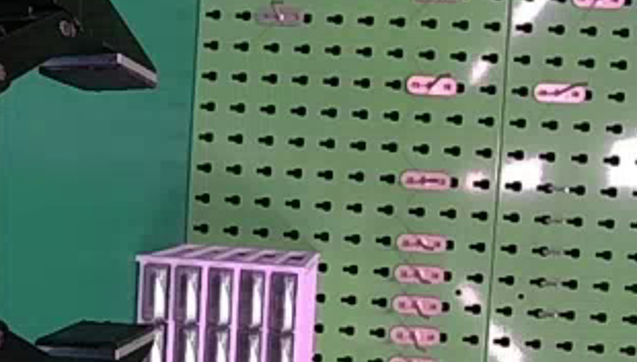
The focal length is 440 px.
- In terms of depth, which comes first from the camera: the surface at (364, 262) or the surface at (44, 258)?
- the surface at (44, 258)
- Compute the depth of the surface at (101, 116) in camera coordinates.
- 19.5 inches
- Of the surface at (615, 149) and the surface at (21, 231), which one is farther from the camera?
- the surface at (615, 149)
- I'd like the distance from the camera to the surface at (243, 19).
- 29.8 inches
